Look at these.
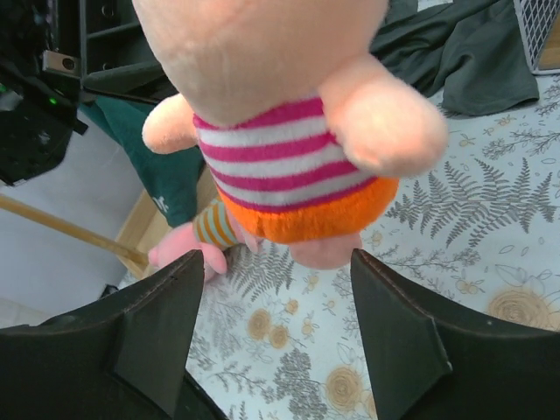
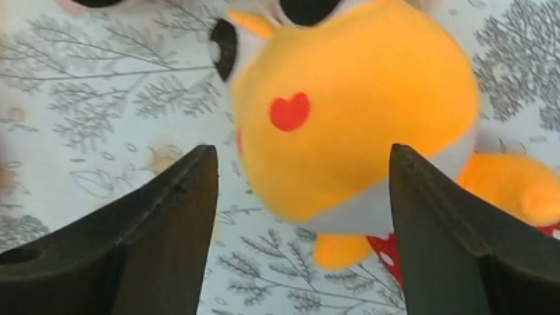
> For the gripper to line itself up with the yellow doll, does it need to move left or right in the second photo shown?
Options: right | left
right
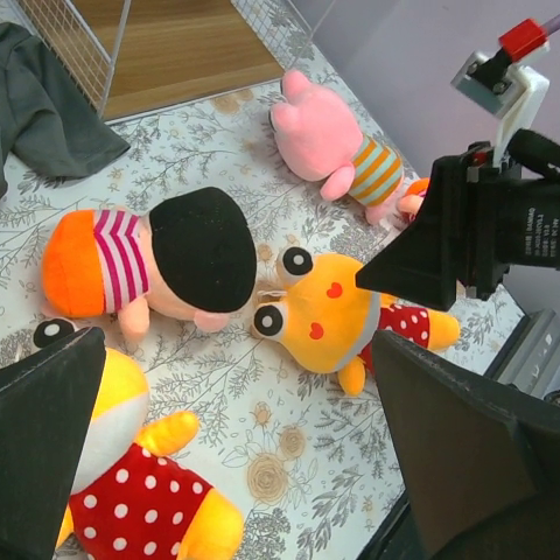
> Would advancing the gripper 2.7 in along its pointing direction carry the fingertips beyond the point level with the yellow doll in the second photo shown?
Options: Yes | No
Yes
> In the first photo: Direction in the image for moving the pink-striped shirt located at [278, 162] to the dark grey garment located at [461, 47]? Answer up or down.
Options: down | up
up
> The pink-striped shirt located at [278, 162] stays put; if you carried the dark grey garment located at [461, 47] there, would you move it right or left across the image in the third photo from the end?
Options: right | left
left
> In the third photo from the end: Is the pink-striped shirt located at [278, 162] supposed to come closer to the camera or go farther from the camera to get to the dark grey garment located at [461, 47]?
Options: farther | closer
farther
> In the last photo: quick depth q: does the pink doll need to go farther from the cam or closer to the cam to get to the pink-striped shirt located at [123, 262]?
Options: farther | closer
closer
